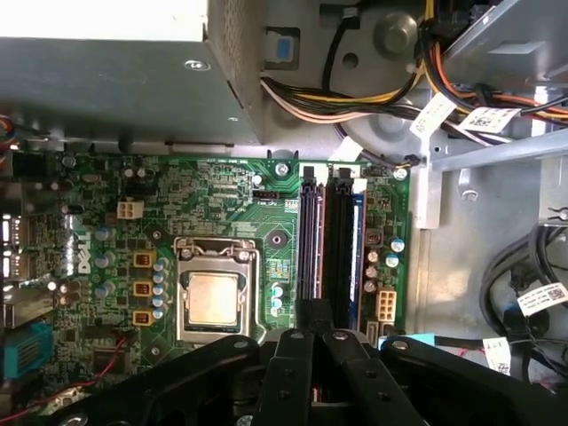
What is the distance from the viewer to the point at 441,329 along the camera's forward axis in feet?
0.78

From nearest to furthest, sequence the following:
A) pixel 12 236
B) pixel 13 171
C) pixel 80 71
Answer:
pixel 80 71 < pixel 13 171 < pixel 12 236

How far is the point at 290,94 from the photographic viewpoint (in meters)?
0.20

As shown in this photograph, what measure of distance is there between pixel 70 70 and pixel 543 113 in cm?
24.9

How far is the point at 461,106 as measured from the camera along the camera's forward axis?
184mm

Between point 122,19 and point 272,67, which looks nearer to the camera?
point 122,19

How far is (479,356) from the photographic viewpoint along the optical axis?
0.23 m

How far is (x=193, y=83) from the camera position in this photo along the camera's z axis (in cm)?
10.1

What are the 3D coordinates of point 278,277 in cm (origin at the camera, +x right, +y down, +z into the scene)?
(-0.4, 3.8, 21.9)

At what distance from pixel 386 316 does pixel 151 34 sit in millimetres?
189

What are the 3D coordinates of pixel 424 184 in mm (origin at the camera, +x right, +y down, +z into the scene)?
(88, -21, 221)

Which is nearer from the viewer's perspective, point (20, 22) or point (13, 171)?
point (20, 22)

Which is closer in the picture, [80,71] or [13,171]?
[80,71]

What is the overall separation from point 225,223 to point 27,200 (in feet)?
0.37

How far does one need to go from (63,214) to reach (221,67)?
0.18 meters

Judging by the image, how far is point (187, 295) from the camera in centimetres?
21.6

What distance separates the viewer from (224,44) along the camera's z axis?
89 millimetres

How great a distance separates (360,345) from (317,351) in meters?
0.02

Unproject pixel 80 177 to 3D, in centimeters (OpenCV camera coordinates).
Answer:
(-12.8, -2.4, 21.7)

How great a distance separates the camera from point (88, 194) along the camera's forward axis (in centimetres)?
21.7

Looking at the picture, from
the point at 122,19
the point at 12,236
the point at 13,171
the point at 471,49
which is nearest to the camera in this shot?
the point at 122,19

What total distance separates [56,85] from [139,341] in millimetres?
168

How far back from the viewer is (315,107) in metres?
0.21
